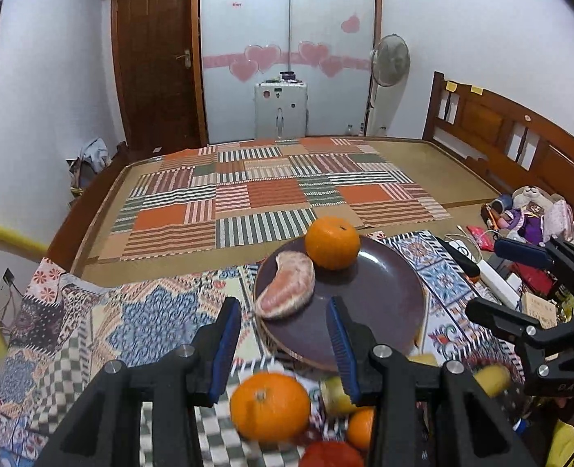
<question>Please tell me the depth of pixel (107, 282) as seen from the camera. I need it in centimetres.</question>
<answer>51.5 cm</answer>
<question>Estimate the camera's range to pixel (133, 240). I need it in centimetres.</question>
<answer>64.2 cm</answer>
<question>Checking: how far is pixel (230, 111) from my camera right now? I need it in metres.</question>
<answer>1.832 m</answer>
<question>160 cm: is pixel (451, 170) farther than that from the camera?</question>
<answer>no</answer>
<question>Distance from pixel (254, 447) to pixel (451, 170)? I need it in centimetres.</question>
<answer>141.7 cm</answer>
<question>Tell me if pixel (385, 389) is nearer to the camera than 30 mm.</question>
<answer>no</answer>
